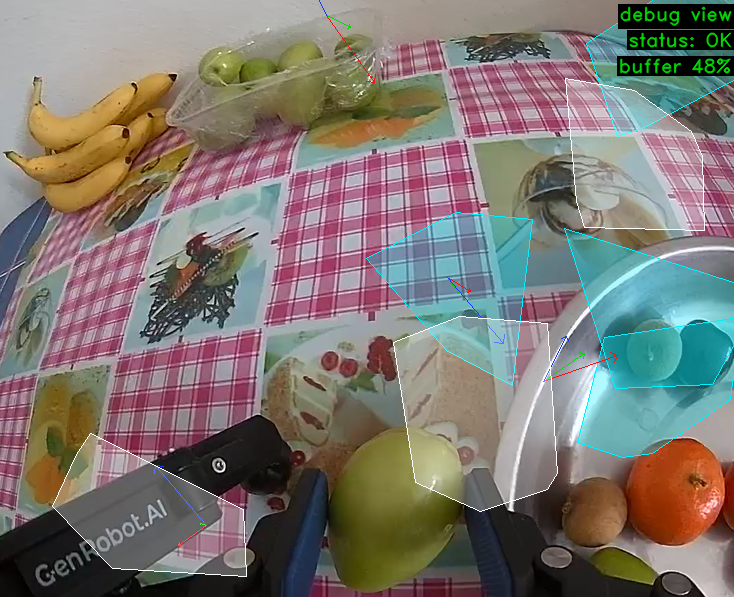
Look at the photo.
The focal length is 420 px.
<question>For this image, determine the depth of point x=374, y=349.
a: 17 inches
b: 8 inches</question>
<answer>b</answer>
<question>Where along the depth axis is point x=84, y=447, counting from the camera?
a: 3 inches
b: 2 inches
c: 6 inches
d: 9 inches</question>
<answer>d</answer>
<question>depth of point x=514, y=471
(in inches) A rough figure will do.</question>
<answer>5 inches</answer>
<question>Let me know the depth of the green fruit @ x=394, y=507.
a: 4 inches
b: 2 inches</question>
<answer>a</answer>
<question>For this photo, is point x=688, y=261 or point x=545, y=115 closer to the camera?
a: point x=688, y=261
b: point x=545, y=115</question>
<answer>a</answer>
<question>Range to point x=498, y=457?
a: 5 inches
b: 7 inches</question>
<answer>a</answer>
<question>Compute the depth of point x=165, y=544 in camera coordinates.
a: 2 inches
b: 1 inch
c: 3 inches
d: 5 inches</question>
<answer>c</answer>
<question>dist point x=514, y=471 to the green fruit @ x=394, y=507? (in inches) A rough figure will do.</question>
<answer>2 inches</answer>
